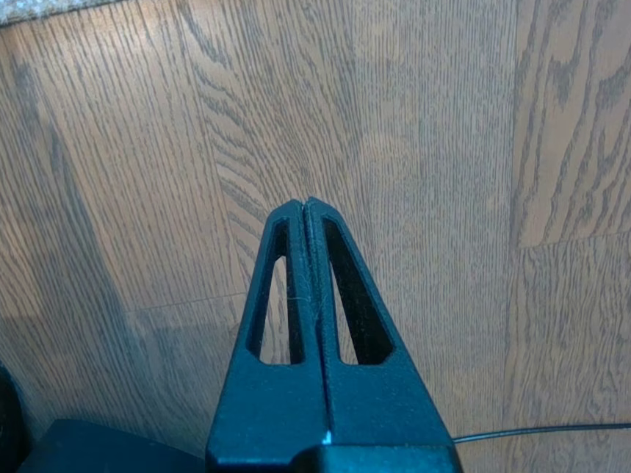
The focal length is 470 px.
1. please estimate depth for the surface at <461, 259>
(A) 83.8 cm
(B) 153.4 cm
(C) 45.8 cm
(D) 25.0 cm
(C)
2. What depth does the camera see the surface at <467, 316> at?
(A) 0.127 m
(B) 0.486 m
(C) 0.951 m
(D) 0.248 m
(B)
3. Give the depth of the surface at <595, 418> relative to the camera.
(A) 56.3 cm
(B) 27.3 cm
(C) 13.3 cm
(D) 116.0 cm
(A)
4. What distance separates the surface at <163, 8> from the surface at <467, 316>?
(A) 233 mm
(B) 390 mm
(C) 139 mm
(B)
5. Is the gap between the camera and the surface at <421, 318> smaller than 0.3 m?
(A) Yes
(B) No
(B)
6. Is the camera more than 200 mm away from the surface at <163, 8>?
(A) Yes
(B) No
(A)
